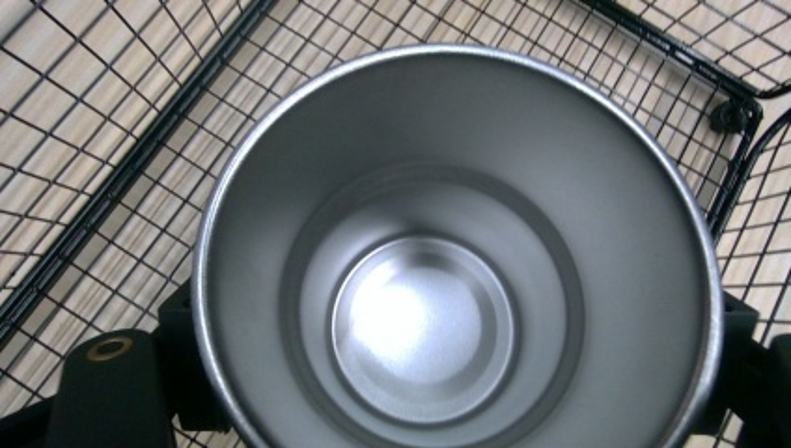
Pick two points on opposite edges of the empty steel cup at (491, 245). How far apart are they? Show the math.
Actual span ≈ 7.0 cm
Endpoints: (198, 244), (711, 247)
Apparent span = √((711 - 198)² + (247 - 244)²) = 513 px
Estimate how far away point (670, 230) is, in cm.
6.1
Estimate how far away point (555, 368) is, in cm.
8.1
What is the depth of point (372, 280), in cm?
10.2
